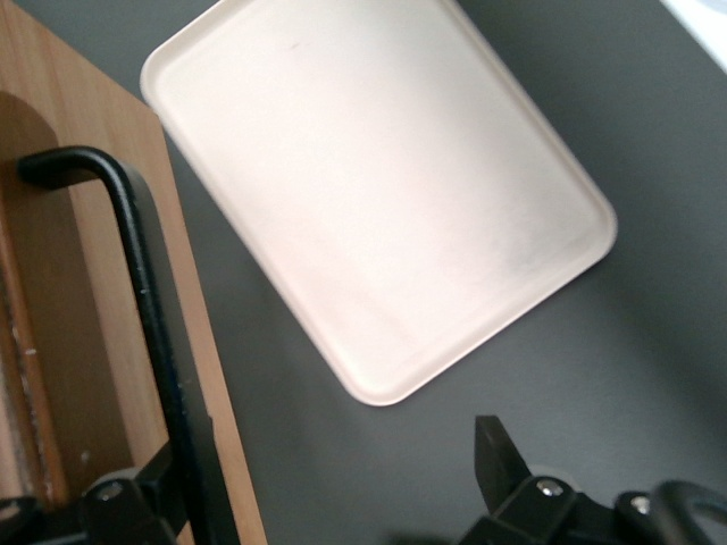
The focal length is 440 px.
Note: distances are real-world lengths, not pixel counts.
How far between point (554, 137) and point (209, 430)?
359mm

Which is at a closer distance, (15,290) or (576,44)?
(15,290)

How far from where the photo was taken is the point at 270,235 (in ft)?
1.28

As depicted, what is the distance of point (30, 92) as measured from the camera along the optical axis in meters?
0.15

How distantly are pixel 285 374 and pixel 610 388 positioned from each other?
0.918 feet

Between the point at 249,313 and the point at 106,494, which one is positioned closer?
the point at 106,494

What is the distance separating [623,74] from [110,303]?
42.2cm

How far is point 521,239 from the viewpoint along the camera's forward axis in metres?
0.38

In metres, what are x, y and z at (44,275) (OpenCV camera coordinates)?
(-0.099, 0.001, 0.132)

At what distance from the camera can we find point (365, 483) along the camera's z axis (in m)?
0.38

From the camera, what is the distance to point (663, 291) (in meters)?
0.37

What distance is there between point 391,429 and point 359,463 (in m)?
0.04

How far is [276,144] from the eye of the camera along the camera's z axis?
1.284 ft

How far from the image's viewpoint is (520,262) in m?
0.38

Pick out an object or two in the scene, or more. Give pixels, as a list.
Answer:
- thin black wire handle (153,329)

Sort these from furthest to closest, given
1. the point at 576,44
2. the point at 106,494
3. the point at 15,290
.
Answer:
1. the point at 576,44
2. the point at 15,290
3. the point at 106,494

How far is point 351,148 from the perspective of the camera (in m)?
0.39

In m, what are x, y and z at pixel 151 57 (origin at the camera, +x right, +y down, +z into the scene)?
(-0.199, -0.198, 0.397)
